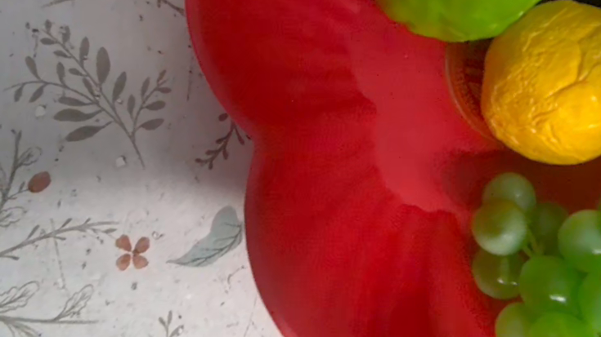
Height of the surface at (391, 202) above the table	0.0 cm
